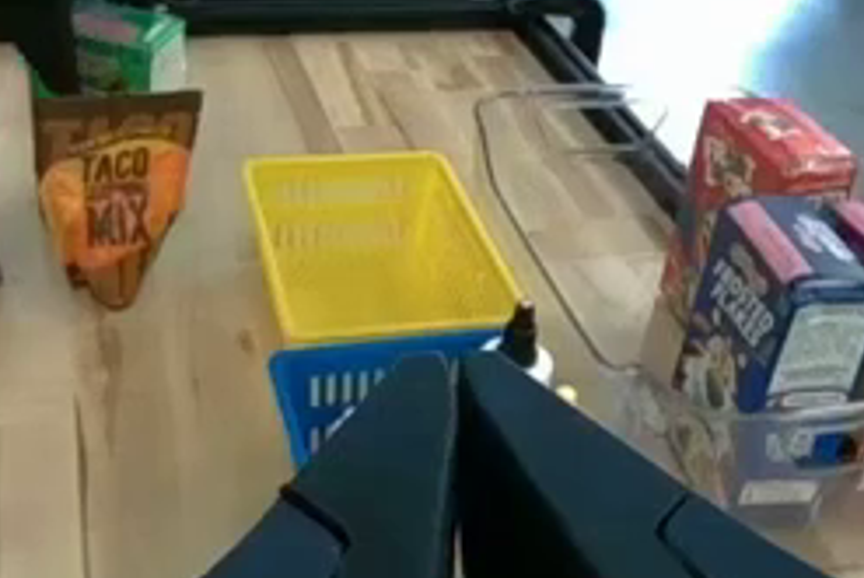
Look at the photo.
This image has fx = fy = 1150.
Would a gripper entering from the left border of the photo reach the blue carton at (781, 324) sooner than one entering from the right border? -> no
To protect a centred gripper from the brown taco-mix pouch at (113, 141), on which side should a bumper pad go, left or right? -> left
